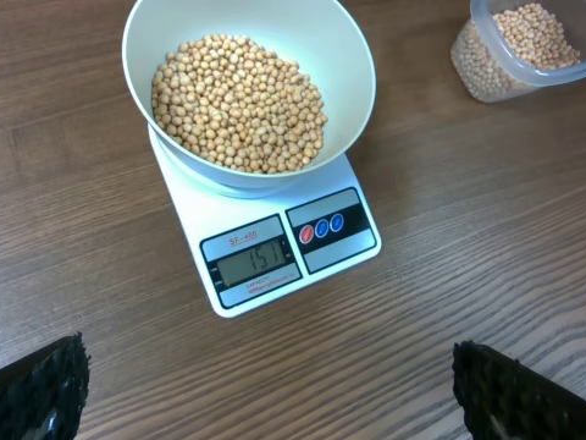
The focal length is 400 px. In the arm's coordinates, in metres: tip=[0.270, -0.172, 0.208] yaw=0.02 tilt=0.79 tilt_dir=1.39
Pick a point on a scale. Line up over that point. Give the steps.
Scale: pixel (275, 240)
Where the gripper would land: (223, 351)
Gap right in the image ≈ 0.035 m
Gap up in the image ≈ 0.084 m
Image right, in the arm's axes = (cos(yaw), sin(yaw)) = (cos(0.02), sin(0.02)) = (1.000, 0.020)
Image up, in the arm's axes = (-sin(yaw), cos(yaw)) = (-0.020, 1.000)
Move = gap right × image right + gap up × image up = 0.035 × (1.000, 0.020) + 0.084 × (-0.020, 1.000) = (0.033, 0.085) m
Goal = tip + move = (0.270, -0.172) + (0.033, 0.085) = (0.303, -0.087) m
Length of the move = √(0.033² + 0.085²) = 0.091 m
Already lined up (within 0.02 m)? 0.091 ≥ 0.02, so no
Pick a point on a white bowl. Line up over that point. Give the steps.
White bowl: pixel (308, 29)
Where the gripper would land: (223, 351)
Gap right in the image ≈ 0.049 m
Gap up in the image ≈ 0.242 m
Image right, in the arm's axes = (cos(yaw), sin(yaw)) = (cos(0.02), sin(0.02)) = (1.000, 0.020)
Image up, in the arm's axes = (-sin(yaw), cos(yaw)) = (-0.020, 1.000)
Move = gap right × image right + gap up × image up = 0.049 × (1.000, 0.020) + 0.242 × (-0.020, 1.000) = (0.044, 0.243) m
Goal = tip + move = (0.270, -0.172) + (0.044, 0.243) = (0.314, 0.071) m
Length of the move = √(0.044² + 0.243²) = 0.247 m
Already lined up (within 0.02 m)? 0.247 ≥ 0.02, so no
